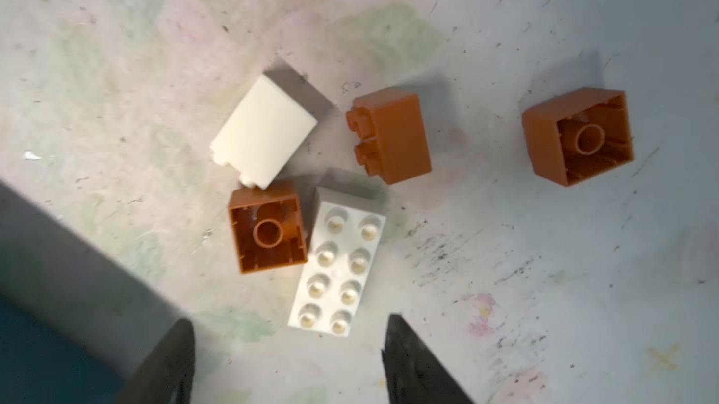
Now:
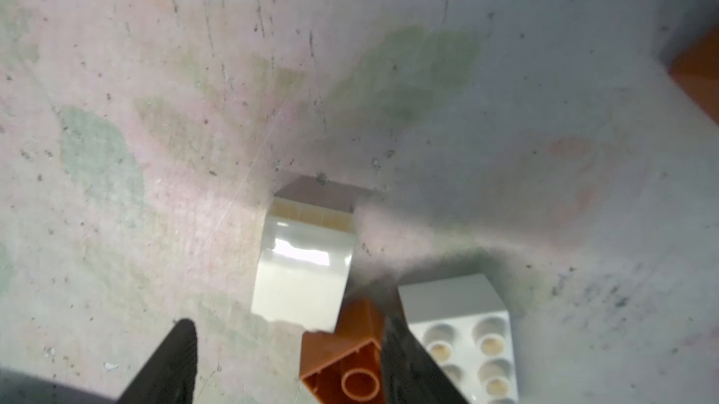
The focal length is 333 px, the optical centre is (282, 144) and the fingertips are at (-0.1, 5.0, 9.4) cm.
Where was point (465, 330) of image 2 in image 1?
[355, 219]
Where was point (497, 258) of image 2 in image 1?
[387, 194]
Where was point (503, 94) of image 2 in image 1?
[439, 83]
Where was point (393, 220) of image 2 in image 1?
[337, 134]
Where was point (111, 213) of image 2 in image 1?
[117, 13]
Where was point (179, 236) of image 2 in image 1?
[169, 65]
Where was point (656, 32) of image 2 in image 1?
[525, 91]
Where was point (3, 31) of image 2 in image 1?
out of view
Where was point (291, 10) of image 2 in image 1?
out of view
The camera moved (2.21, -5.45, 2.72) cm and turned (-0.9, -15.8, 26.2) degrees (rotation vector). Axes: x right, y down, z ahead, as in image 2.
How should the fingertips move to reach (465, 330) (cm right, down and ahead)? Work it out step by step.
In image 1: (355, 219)
Lens distortion: small
With the camera's turn undone = (355, 219) rotated by (0.9, 15.8, -26.2) degrees = (486, 155)
Parallax in y = 155 - 330 = -175 px
Pixels from centre = 155 - 144 = 11 px
Depth = (focal length * move down - pixels from centre * move ahead) / parallax = (333 * (-5.45) - 11 * 2.72) / (-175) = (-1814.85 - 29.92) / (-175) = -1844.77 / (-175) = 10.5 cm
Right of the camera ≈ 5.8 cm
Down from the camera ≈ 5.5 cm
Offset = (right, down, depth) - fingertips = (5.8, 5.5, 10.5) - (-0.1, 5.0, 9.4) = (5.9, 0.5, 1.1) cm
Between the fingers? no
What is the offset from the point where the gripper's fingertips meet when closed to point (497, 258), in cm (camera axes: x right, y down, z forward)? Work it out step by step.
In image 1: (387, 194)
Lens distortion: small
With the camera's turn undone = (387, 194) rotated by (0.9, 15.8, -26.2) degrees = (510, 114)
Parallax in y = 114 - 258 = -144 px
Pixels from centre = 114 - 144 = -30 px
Depth = (focal length * move down - pixels from centre * move ahead) / parallax = (333 * (-5.45) - (-30) * 2.72) / (-144) = (-1814.85 - (-81.6)) / (-144) = -1733.25 / (-144) = 12.0 cm
Right of the camera ≈ 7.7 cm
Down from the camera ≈ 3.8 cm
Offset = (right, down, depth) - fingertips = (7.7, 3.8, 12.0) - (-0.1, 5.0, 9.4) = (7.8, -1.2, 2.6) cm
Between the fingers? no
